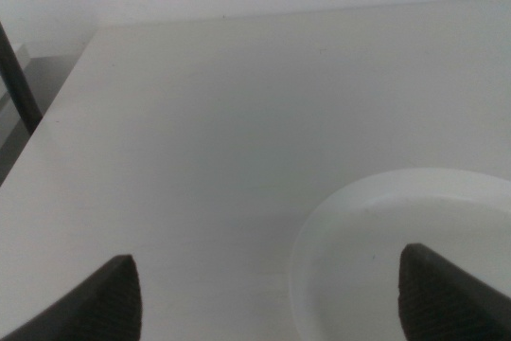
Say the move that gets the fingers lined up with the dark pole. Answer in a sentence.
The offset is 226 mm left and 23 mm up.
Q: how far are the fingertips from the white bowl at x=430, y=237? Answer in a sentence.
The fingertips are 190 mm from the white bowl.
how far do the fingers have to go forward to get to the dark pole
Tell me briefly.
About 283 mm along the axis.
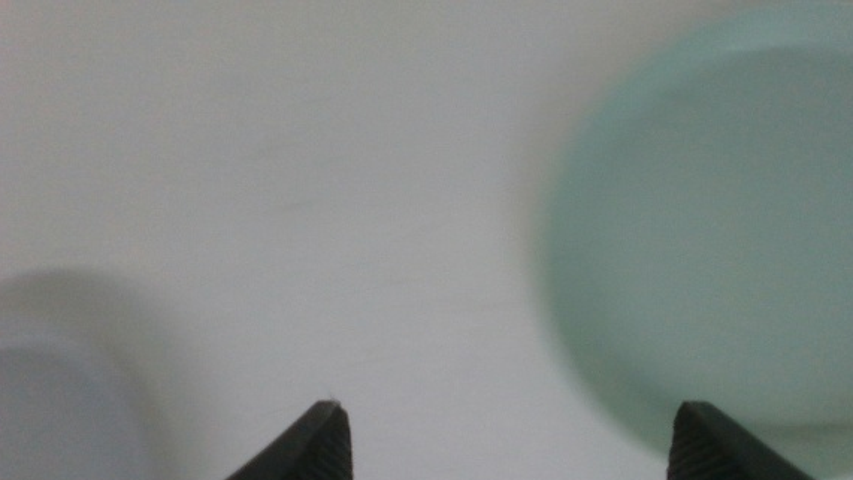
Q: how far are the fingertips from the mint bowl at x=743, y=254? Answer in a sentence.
The fingertips are 195 mm from the mint bowl at x=743, y=254.
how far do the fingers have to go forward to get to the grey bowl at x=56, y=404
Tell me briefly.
About 184 mm along the axis.
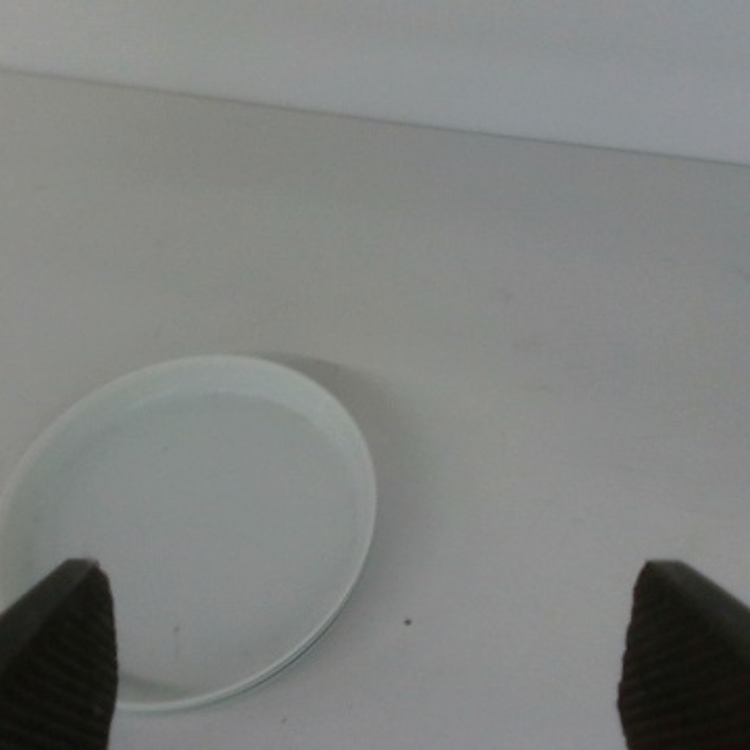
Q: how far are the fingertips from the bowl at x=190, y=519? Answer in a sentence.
The fingertips are 369 mm from the bowl.
